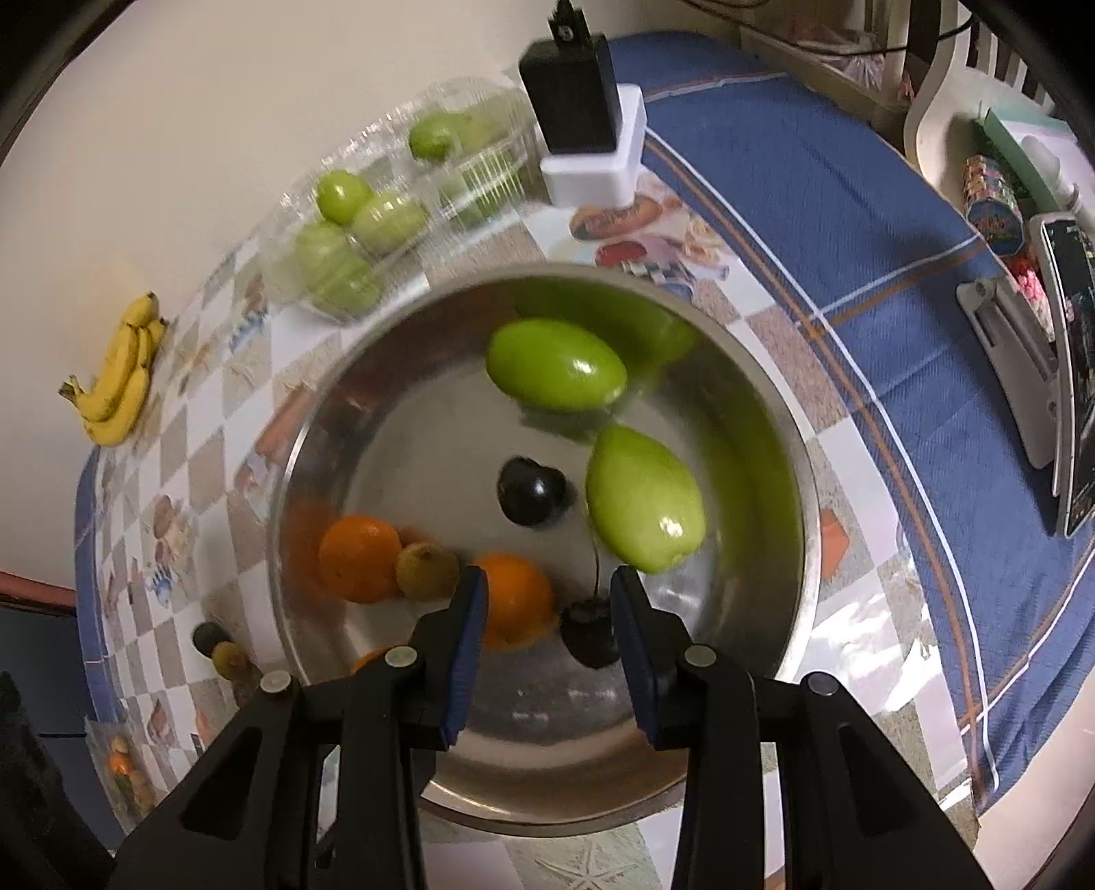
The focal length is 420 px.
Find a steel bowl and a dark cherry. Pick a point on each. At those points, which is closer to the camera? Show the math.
Steel bowl: at (408, 434), depth ≈ 20.1 cm
Dark cherry: at (534, 496), depth ≈ 15.7 cm
Compare the depths: 15.7 < 20.1
Answer: dark cherry
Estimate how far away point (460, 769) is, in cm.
14.5
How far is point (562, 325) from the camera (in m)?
0.158
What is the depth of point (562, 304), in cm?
17.2
